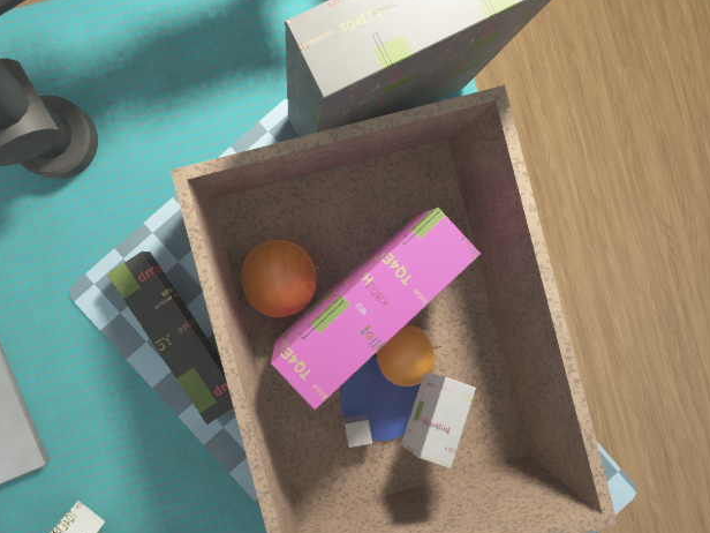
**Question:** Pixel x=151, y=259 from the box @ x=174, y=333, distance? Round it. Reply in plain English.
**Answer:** That's roughly 3 inches.

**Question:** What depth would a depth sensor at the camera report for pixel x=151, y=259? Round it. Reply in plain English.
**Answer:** 26 inches from the camera.

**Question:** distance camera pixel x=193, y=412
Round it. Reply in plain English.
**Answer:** About 27 inches.

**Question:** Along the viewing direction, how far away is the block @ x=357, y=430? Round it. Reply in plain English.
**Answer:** The depth is 26 inches.

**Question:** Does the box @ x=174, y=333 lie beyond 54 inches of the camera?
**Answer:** no

